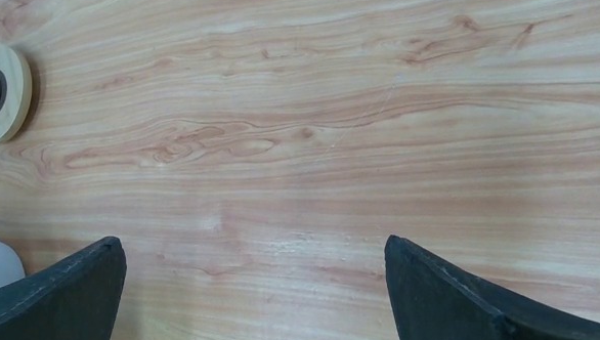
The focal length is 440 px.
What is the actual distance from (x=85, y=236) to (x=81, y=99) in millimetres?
151

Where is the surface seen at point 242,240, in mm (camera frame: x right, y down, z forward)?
(-51, 61, 377)

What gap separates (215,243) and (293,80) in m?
0.158

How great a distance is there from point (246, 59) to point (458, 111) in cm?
18.4

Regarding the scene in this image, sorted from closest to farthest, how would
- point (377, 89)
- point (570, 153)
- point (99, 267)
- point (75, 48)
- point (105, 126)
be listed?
point (99, 267)
point (570, 153)
point (377, 89)
point (105, 126)
point (75, 48)

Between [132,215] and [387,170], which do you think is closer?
[387,170]

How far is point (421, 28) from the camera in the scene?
0.345 m

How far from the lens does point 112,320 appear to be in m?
0.128

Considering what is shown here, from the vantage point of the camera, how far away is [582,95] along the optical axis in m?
0.303

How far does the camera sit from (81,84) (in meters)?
0.473

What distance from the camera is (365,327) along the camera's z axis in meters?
0.332

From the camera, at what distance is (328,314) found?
1.125 ft

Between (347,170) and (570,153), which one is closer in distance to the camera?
(570,153)

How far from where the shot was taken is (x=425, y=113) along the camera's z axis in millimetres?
336

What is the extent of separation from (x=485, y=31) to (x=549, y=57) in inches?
1.76

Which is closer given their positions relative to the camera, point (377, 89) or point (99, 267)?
point (99, 267)

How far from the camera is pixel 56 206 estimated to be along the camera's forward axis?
1.531 ft

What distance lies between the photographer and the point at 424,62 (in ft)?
1.119

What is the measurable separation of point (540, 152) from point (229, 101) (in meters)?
0.246

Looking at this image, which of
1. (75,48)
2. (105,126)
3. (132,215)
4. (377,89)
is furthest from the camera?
(75,48)

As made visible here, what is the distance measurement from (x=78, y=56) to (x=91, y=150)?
0.112 meters

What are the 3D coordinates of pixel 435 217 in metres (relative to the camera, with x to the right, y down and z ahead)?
(0.096, 0.035, 0.324)

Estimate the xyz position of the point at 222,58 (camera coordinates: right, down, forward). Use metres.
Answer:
(-0.072, -0.102, 0.407)
